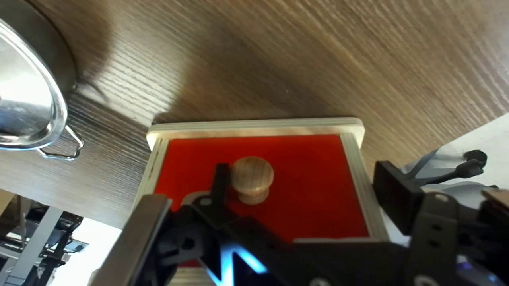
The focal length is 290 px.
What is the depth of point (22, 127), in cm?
17.3
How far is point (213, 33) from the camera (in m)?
0.160
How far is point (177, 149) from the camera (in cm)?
19.5
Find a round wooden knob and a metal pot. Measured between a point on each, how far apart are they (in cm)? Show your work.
Round wooden knob: pixel (251, 169), depth ≈ 15.6 cm
Metal pot: pixel (37, 70), depth ≈ 14.6 cm
Gap across the image ≈ 11.8 cm
Depth gap = 15.6 - 14.6 = 1.0 cm
Total distance = sqrt(gap across the image^2 + depth gap^2) = sqrt(11.8^2 + 1.0^2) = 11.8 cm
